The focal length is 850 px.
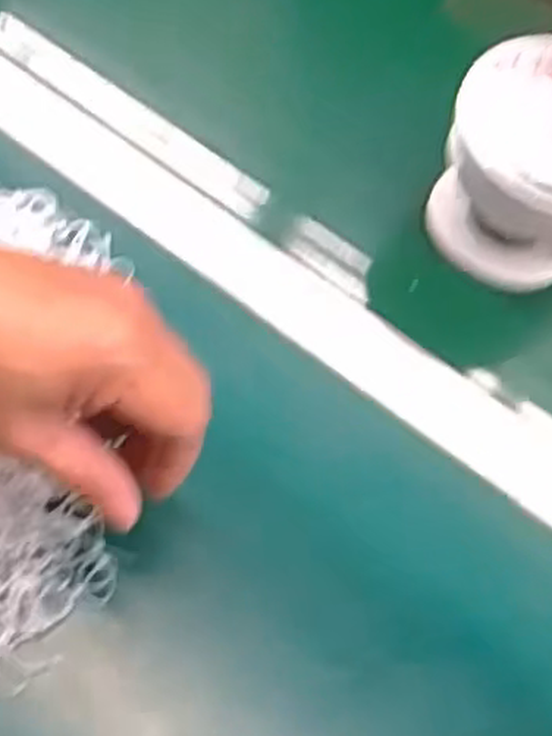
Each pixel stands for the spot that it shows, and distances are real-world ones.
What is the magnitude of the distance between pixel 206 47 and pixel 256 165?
0.125 metres

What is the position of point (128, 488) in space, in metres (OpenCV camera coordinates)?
(-0.058, 0.048, 0.325)

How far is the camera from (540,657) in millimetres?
414

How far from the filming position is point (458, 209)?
56.6cm

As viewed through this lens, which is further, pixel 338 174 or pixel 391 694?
pixel 338 174

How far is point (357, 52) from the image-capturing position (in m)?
0.875

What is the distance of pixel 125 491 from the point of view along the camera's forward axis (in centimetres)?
32.4

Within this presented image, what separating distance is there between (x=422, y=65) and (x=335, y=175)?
132 millimetres

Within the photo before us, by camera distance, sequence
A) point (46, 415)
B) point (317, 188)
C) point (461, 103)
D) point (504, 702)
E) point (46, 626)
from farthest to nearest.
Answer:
point (317, 188)
point (461, 103)
point (504, 702)
point (46, 626)
point (46, 415)

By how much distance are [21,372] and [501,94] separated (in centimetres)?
35.5

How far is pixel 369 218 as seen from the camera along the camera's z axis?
3.151 ft

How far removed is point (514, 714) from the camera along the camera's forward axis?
1.319 feet

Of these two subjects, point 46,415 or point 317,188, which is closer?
point 46,415

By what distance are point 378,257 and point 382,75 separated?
187mm

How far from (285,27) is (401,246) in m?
0.246

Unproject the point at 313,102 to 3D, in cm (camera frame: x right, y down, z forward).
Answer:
(2.8, -25.3, 91.3)

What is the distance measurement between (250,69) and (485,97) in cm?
43.0

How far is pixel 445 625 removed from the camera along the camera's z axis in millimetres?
427

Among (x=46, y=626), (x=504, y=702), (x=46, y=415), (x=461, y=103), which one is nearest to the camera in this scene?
(x=46, y=415)

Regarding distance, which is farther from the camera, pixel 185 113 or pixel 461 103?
pixel 185 113

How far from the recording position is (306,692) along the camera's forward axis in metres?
0.424

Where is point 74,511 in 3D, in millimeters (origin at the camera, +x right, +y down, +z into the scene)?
(-96, 69, 388)

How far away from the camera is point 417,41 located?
0.848 metres
